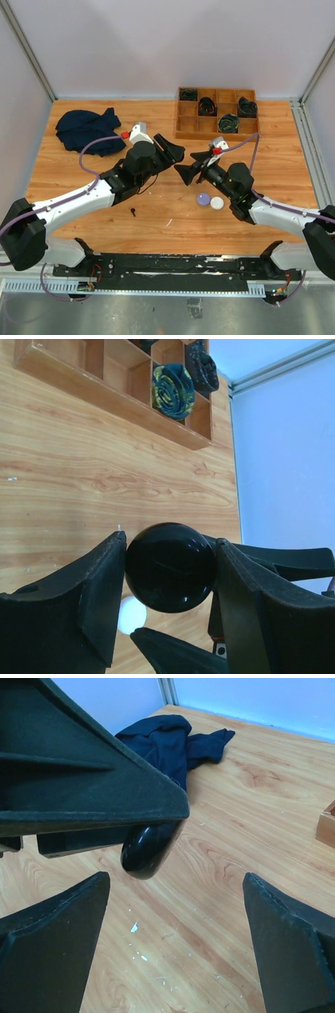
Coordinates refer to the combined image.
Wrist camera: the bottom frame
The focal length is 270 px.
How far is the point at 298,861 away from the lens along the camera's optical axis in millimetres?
347

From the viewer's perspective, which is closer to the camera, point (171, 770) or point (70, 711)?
point (70, 711)

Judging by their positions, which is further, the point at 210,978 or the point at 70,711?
the point at 210,978

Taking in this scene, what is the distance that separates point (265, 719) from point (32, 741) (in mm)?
624

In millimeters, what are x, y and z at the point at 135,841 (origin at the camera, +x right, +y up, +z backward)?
(-14, 2, -123)

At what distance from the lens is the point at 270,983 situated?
0.10 meters

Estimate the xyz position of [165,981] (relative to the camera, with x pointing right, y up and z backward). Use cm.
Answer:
(-0.2, -14.8, -29.8)

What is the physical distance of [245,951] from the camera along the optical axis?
295mm

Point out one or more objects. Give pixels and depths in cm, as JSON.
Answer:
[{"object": "dark blue cloth", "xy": [168, 740], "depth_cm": 50.8}]

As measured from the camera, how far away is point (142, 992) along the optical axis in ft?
0.98

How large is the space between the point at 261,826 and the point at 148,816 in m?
0.33

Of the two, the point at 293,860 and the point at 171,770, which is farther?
the point at 171,770

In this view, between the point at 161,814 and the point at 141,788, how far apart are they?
0.01 meters

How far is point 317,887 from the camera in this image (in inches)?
12.51

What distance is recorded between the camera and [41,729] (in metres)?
0.11

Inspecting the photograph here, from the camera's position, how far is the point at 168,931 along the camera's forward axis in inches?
13.22

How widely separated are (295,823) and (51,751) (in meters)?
0.37

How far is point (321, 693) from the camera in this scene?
478 millimetres
